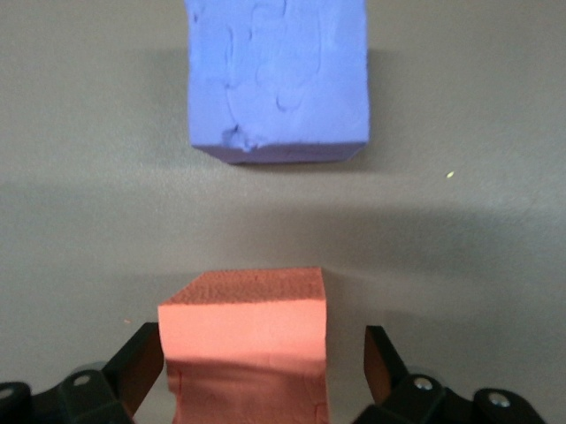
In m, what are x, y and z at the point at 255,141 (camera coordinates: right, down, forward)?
(-0.011, -0.025, 0.118)

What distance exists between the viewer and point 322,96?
0.377 feet

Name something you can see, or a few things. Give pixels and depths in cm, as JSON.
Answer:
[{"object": "purple-blue cube", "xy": [278, 79], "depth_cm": 11.5}, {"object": "orange block", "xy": [243, 340], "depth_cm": 12.0}]

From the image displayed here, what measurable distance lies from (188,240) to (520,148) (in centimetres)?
17.3

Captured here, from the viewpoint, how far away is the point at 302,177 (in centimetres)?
17.5

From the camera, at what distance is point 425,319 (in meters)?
0.175

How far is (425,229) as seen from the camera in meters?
0.172

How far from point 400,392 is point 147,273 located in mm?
136

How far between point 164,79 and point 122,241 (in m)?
0.087

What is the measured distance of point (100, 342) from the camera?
18.5cm

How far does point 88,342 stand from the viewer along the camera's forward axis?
18.5cm

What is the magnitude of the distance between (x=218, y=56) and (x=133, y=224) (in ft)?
0.343

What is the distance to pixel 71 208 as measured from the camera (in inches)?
7.15

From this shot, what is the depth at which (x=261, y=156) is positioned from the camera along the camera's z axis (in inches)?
5.79

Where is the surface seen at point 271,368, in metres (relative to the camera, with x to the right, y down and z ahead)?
(-0.005, 0.054, 0.120)
